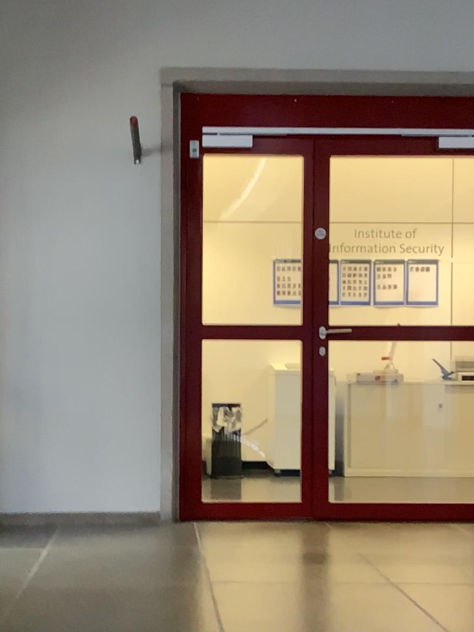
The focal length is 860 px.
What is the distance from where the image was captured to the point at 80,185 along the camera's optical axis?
474cm

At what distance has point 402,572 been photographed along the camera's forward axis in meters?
3.52

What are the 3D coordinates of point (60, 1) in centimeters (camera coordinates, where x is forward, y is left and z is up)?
(488, 99, 175)

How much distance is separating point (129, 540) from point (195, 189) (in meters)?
1.95

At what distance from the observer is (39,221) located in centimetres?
471

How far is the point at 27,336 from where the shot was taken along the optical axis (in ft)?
15.3

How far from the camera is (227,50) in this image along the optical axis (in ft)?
16.1

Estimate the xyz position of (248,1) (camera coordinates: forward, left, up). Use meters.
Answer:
(5.04, -0.06, 1.79)

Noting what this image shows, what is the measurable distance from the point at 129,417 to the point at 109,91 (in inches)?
70.9

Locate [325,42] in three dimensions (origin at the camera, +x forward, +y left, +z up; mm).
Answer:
(4987, -494, 1535)

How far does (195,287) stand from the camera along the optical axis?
15.8 feet

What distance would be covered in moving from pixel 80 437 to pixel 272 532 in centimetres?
115

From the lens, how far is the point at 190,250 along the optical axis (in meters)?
4.81

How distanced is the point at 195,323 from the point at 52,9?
6.30 feet

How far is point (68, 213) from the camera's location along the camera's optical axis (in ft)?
15.5

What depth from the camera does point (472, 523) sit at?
15.3 feet
